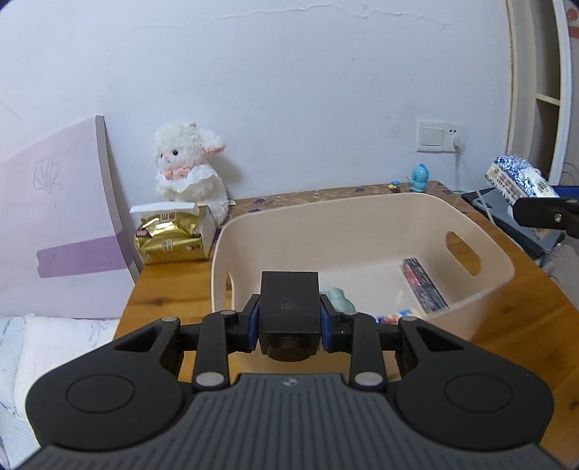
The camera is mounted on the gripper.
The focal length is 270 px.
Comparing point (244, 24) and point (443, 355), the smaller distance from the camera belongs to point (443, 355).
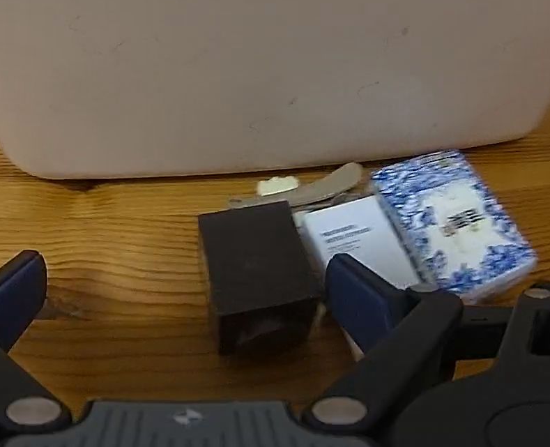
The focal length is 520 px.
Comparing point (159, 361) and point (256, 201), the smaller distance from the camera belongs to point (159, 361).
